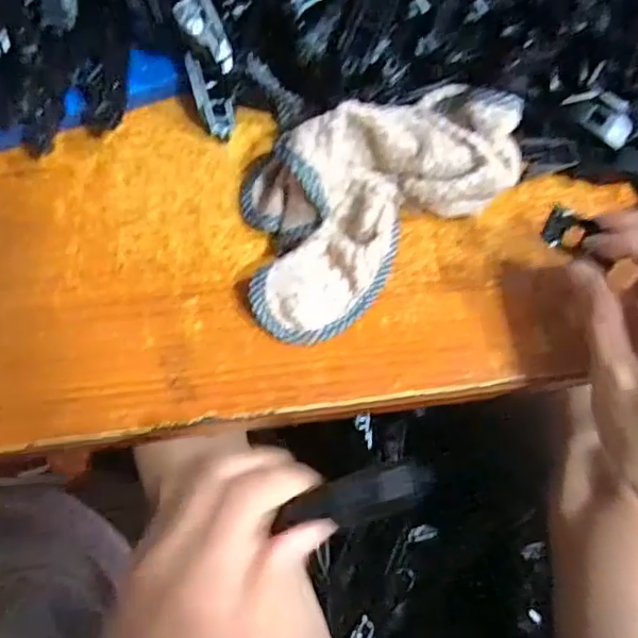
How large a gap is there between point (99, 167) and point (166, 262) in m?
0.074

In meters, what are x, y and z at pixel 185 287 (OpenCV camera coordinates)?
(-0.071, -0.017, 0.339)

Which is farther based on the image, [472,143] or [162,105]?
[162,105]

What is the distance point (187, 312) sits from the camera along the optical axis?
33.4cm

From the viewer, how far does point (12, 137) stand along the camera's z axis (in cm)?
36.0

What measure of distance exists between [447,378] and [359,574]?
0.388 meters

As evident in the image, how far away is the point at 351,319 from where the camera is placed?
0.329 meters

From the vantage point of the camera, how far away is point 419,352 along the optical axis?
0.325 metres

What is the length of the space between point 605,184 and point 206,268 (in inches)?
8.85

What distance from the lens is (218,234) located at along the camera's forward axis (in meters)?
0.347

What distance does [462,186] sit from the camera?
0.322 metres

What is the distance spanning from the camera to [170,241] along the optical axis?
346 millimetres

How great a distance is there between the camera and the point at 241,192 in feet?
1.154

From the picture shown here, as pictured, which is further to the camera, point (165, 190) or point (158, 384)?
point (165, 190)

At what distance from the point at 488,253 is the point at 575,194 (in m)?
0.062

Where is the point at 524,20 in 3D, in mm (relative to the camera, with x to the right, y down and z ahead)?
(108, -157, 333)

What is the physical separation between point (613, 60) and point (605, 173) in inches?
2.29

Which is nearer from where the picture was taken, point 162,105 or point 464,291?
point 464,291

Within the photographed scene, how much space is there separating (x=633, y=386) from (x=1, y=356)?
30.3 cm

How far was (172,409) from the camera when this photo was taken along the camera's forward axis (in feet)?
1.039

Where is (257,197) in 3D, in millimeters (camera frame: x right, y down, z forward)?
(-33, -67, 346)
